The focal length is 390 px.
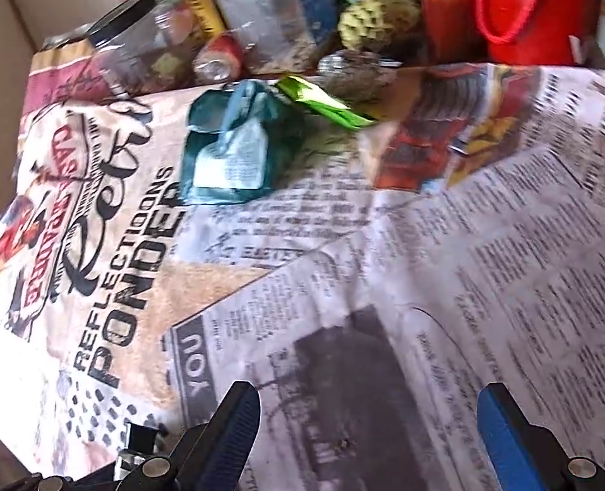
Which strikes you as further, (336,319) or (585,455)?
(336,319)

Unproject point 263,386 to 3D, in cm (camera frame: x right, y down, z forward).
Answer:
(-2.4, 8.2, 21.7)

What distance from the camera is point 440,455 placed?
16.3 centimetres

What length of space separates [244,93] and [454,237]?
201mm

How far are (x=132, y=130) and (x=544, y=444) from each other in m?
0.49

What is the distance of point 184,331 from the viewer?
259 mm

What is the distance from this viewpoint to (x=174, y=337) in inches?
10.21

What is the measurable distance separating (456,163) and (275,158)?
5.26 inches

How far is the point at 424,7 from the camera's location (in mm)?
309

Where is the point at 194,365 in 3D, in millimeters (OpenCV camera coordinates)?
(-73, 77, 242)

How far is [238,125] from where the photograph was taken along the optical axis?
0.29 m

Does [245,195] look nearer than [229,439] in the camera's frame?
No

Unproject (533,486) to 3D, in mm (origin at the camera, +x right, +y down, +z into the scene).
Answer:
(47, 49, 58)

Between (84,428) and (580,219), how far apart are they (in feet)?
1.28

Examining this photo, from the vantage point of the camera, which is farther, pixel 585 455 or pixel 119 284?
pixel 119 284

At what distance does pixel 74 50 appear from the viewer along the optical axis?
502mm

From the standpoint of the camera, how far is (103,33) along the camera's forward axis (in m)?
0.34

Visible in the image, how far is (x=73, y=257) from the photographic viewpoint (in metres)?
0.36

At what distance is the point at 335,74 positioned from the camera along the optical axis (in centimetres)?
29.8

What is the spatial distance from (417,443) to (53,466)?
0.963 feet

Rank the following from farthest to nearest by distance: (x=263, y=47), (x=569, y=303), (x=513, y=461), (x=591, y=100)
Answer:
1. (x=263, y=47)
2. (x=591, y=100)
3. (x=569, y=303)
4. (x=513, y=461)

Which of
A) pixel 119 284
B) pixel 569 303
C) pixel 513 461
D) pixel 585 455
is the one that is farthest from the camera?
pixel 119 284

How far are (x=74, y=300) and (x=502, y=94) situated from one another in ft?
1.40
